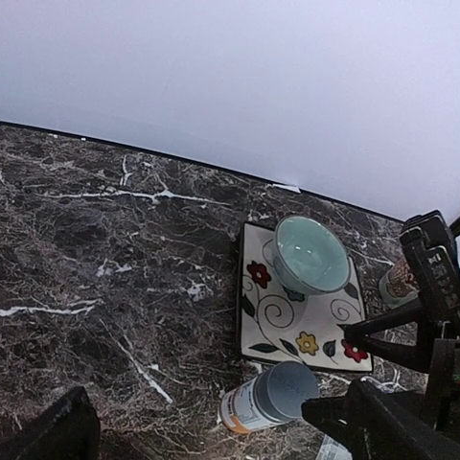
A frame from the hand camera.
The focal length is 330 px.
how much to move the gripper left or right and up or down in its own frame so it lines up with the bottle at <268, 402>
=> right: 0.039 metres, down: 0.130 metres
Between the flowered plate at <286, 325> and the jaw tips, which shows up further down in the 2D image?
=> the jaw tips
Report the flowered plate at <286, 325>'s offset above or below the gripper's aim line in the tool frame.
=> down: 0.185 metres
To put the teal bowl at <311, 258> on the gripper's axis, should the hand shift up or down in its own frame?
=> down
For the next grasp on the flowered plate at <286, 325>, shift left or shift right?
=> right
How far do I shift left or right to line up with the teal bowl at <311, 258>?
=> right: 0.132 metres
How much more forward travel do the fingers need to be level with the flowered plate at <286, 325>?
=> 0.256 metres
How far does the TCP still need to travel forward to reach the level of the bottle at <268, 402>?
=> 0.096 metres
